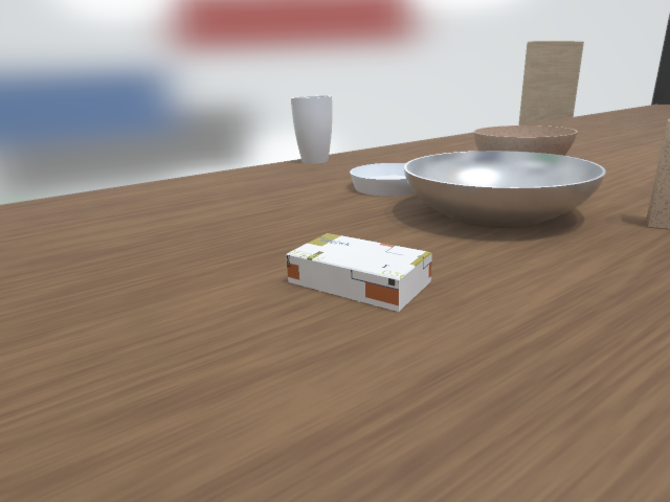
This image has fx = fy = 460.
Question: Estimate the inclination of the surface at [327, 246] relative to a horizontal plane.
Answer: about 0 degrees

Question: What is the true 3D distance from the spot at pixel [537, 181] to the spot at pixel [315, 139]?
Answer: about 0.330 meters

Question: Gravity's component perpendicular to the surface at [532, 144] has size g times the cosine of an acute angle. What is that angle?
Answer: about 75 degrees

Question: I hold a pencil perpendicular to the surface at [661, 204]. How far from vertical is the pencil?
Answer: about 90 degrees

